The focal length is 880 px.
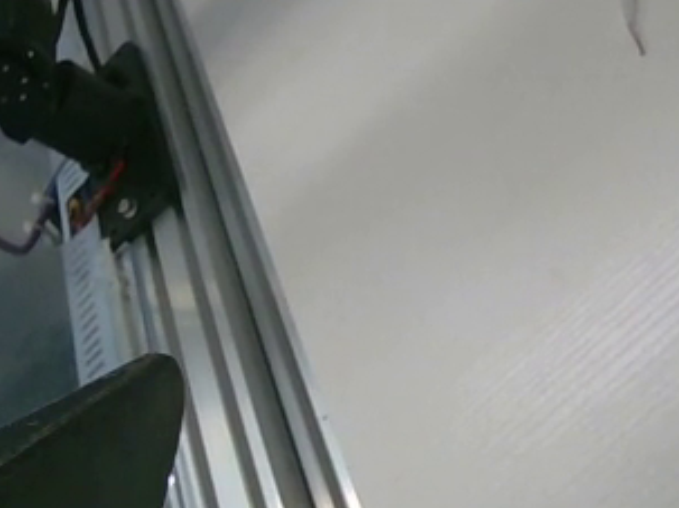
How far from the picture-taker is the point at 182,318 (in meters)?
0.553

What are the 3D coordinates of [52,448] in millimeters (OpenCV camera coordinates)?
(-33, 23, 107)

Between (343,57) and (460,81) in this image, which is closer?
(460,81)

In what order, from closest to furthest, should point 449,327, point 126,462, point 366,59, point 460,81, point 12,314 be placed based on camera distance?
point 126,462 < point 449,327 < point 460,81 < point 366,59 < point 12,314

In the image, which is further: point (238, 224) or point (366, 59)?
point (238, 224)

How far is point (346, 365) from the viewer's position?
44.0 centimetres

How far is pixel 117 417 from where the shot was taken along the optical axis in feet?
0.413

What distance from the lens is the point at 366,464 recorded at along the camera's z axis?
0.406 m

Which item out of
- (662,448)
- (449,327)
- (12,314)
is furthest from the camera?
(12,314)

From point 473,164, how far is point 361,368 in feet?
0.376

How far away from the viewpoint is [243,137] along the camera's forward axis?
586 millimetres

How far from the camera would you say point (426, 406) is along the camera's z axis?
39.4 cm

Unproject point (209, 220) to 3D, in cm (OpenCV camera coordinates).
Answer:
(-8.1, -2.1, 57.7)

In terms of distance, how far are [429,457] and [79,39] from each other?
1.957ft

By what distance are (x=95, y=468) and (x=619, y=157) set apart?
30.5 cm

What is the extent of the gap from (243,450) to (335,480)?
70mm

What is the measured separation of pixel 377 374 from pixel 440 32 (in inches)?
7.77

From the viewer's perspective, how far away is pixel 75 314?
0.641m

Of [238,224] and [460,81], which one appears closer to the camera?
[460,81]

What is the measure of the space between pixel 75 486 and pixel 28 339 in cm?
59.6

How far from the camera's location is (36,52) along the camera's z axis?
58.3cm

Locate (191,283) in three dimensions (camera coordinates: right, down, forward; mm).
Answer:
(-90, 18, 561)

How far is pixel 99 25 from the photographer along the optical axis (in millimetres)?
812
